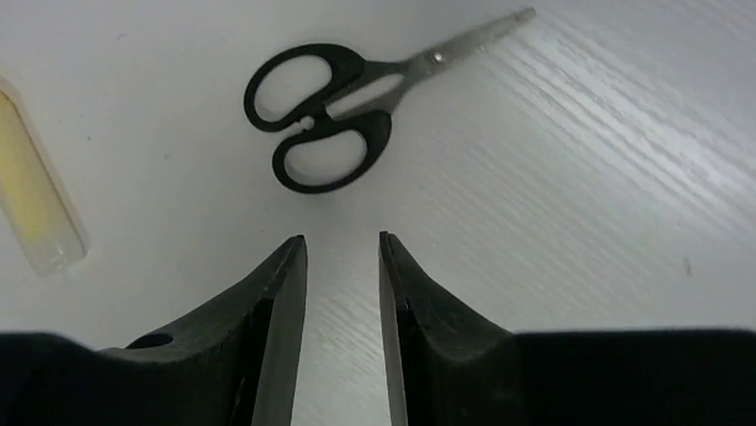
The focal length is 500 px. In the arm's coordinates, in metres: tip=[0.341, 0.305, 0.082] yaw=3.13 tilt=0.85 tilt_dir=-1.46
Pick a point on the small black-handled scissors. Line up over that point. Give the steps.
Small black-handled scissors: at (331, 109)
Going straight down, the gripper lands at: (365, 224)
Offset right in the picture ≈ -0.013 m
Offset up in the picture ≈ 0.047 m
Picture right, in the arm's axes = (cos(yaw), sin(yaw)) = (cos(3.13), sin(3.13)) = (-1.000, 0.012)
Picture up, in the arm's axes = (-sin(yaw), cos(yaw)) = (-0.012, -1.000)
Move = offset right × picture right + offset up × picture up = -0.013 × (-1.000, 0.012) + 0.047 × (-0.012, -1.000) = (0.012, -0.047) m
Goal = tip + move = (0.341, 0.305) + (0.012, -0.047) = (0.353, 0.258) m
Distance to move = √(0.012² + (-0.047)²) = 0.049 m
Lined up before the move (within 0.02 m)? 0.049 ≥ 0.02, so no
